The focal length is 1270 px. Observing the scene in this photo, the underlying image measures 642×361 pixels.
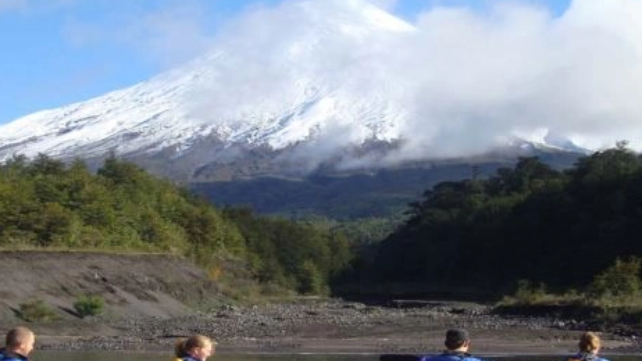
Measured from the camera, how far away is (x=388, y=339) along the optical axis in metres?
47.6

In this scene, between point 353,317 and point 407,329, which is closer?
point 407,329

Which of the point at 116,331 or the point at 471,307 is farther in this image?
the point at 471,307

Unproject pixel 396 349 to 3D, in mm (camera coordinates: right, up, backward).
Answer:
(2566, -5721, -42831)

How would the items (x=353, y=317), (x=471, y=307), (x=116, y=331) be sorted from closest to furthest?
(x=116, y=331) < (x=353, y=317) < (x=471, y=307)

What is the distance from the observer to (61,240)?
7140cm

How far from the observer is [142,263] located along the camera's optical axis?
7270cm

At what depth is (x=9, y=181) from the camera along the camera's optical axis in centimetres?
7801

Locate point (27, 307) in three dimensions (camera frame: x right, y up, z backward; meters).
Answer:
(-12.86, -5.56, -55.04)

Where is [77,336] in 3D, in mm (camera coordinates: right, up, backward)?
(-9143, -5858, -47142)

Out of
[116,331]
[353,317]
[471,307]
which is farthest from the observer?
[471,307]

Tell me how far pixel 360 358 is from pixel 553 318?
1004 inches

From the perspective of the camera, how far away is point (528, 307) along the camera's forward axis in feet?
226

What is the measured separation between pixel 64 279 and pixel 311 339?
61.6 ft

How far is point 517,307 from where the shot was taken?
70.2 meters

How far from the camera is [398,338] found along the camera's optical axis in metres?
48.1

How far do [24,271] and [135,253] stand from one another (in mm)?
13611

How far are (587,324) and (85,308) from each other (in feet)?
74.1

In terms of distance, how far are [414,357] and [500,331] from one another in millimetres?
30532

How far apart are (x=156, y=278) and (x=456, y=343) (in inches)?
2160

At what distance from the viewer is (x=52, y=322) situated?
51850 mm

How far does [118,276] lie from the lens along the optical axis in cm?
6716
